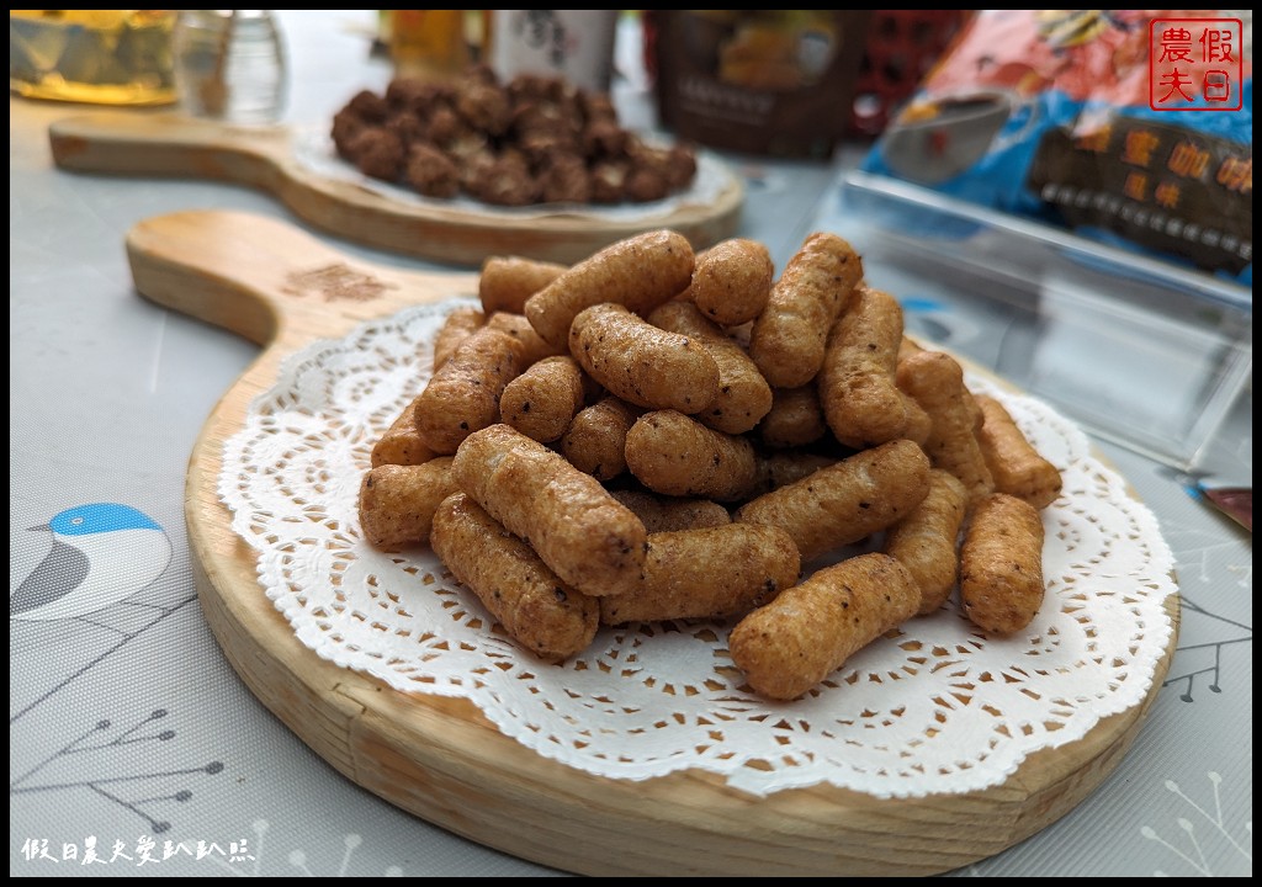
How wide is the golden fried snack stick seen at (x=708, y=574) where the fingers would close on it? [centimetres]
about 1.8 cm
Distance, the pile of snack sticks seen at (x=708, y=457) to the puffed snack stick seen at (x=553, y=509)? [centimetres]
about 4.2 cm
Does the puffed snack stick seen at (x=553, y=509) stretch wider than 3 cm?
nope
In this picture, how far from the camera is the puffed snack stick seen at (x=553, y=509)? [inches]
about 11.1 in
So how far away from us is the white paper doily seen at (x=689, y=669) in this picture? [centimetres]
about 29.1 cm
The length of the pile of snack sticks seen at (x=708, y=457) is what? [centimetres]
about 14.4 cm
